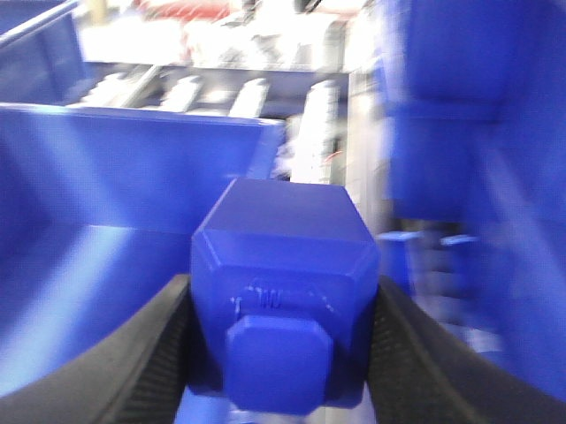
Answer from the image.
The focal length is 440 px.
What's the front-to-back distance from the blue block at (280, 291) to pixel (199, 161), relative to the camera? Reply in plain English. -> It's 0.418 meters deeper.
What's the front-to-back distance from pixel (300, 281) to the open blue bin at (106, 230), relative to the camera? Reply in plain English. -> It's 0.502 meters deeper.
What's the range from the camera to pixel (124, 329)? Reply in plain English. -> Estimated at 0.088 meters.
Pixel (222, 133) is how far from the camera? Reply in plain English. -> About 0.484 meters from the camera.
